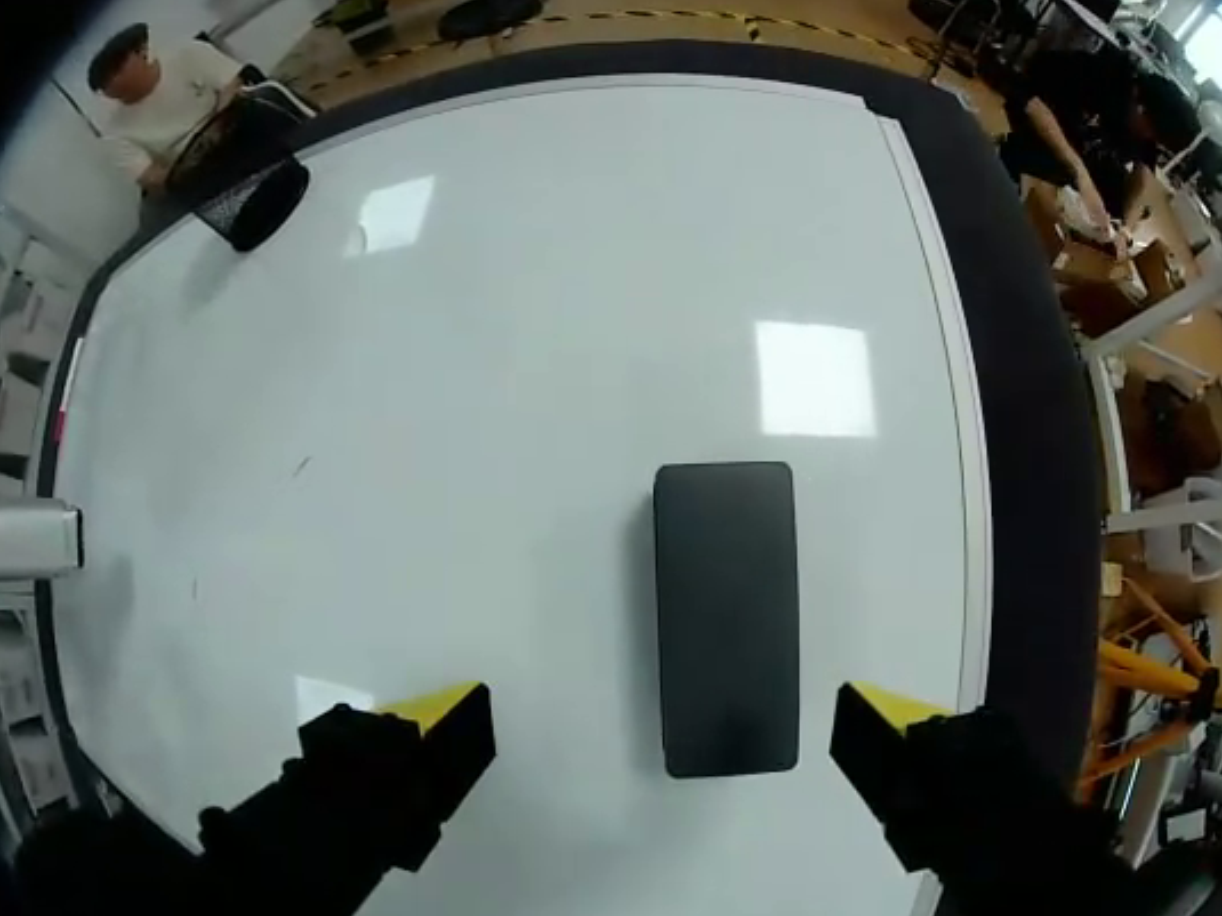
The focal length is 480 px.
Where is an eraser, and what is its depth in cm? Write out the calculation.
Location: (729, 620)
Endpoints: (659, 622), (798, 617)
Span in the image = √((798 − 659)² + (622 − 617)²) = 139 px
Real span ≈ 4.6 cm
Distance from the camera = focal length × real span / span in the image = 480 × 4.6 / 139 = 15.9 cm
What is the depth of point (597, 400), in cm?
20.0
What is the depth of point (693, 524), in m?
0.157
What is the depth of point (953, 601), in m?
0.190
